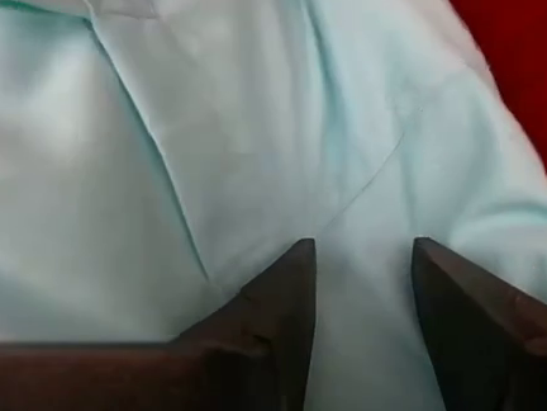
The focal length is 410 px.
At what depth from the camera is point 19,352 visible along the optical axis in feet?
0.123

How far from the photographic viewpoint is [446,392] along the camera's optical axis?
8.2cm

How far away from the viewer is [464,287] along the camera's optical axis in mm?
74

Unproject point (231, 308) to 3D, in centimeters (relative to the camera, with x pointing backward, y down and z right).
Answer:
(-7.1, 1.7, -0.7)

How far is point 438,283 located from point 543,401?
0.034 meters

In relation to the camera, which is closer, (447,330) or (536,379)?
(536,379)

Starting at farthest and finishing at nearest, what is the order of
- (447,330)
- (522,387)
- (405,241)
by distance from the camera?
(405,241), (447,330), (522,387)

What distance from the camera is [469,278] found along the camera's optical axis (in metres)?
0.078

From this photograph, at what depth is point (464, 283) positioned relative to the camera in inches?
2.96

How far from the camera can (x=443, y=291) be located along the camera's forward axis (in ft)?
0.267

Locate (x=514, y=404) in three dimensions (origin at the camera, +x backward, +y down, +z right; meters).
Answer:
(-0.058, 0.030, 0.036)

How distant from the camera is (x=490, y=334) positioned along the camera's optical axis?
63 mm

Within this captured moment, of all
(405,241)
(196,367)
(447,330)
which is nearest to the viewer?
(196,367)

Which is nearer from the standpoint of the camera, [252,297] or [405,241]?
[252,297]

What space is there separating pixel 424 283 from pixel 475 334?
2.3 centimetres

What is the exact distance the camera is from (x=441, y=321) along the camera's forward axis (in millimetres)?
83

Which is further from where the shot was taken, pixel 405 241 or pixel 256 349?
pixel 405 241

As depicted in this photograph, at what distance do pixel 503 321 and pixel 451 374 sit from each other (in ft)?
0.081

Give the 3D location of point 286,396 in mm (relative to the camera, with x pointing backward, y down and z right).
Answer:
(-75, 34, 3)

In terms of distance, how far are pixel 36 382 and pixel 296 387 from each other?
0.058m

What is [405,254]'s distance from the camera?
0.384 feet

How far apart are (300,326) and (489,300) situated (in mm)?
37
